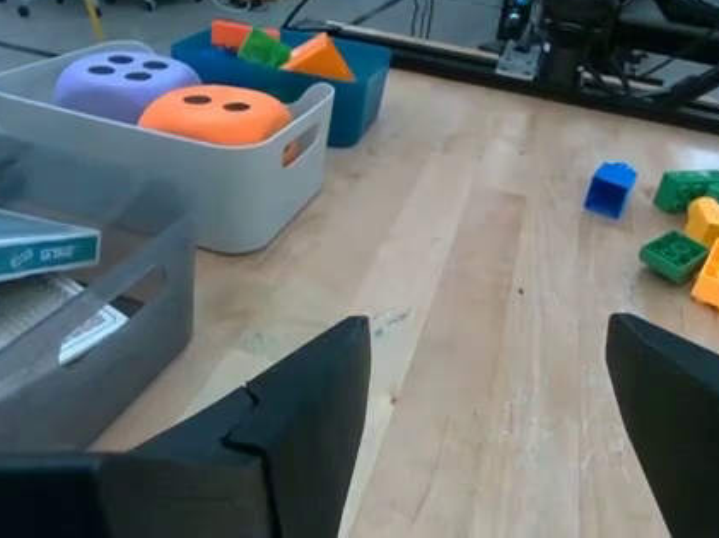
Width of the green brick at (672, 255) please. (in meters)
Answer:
That'd be about 0.037 m.
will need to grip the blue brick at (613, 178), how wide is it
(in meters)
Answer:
0.035 m wide.
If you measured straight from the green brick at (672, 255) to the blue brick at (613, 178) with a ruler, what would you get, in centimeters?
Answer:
I get 9.6 cm.
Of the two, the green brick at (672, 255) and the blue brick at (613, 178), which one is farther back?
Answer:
The blue brick is deeper.
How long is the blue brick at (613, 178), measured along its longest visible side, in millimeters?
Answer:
around 49 mm
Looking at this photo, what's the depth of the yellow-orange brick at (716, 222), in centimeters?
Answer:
43.1 cm or so.
